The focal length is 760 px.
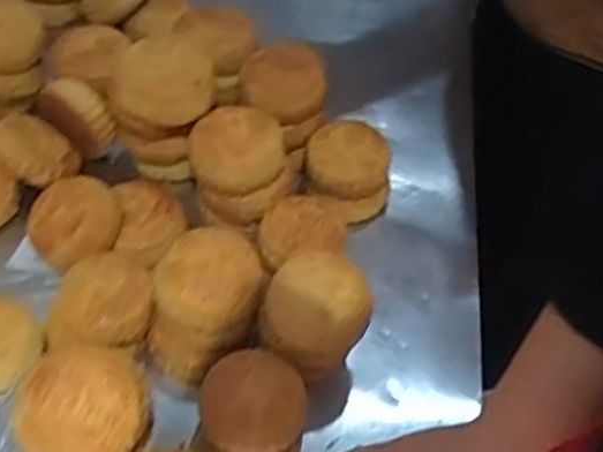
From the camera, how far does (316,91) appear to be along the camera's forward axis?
23.93 inches

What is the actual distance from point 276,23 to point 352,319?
1.532 ft

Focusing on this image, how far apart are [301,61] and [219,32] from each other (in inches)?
3.30

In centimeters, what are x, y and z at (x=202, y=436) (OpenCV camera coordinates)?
(-6.4, 13.7, 49.9)

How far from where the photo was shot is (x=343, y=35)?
82.1cm

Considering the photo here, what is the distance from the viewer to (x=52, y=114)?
643 millimetres

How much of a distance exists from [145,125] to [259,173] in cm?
9.9

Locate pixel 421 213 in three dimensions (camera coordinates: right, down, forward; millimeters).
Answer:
(103, -10, 650)

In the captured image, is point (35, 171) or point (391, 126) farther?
point (391, 126)

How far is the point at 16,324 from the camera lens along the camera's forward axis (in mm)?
561

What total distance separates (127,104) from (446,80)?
32.6cm

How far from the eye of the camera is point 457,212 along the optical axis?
0.65 metres

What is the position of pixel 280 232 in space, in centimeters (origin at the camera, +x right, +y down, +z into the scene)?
(-1.6, 0.5, 57.5)

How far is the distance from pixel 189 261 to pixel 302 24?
0.42 m

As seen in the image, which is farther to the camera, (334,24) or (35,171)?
(334,24)

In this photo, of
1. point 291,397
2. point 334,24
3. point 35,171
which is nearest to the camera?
point 291,397

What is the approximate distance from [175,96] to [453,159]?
25.8 cm

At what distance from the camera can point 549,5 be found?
681mm

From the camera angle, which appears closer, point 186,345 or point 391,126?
point 186,345

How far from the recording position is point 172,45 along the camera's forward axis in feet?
1.97

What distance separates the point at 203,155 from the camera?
576 millimetres

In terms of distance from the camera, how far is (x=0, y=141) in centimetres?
60.4

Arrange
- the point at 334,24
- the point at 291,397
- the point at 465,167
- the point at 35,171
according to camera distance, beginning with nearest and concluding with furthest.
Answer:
the point at 291,397 → the point at 35,171 → the point at 465,167 → the point at 334,24
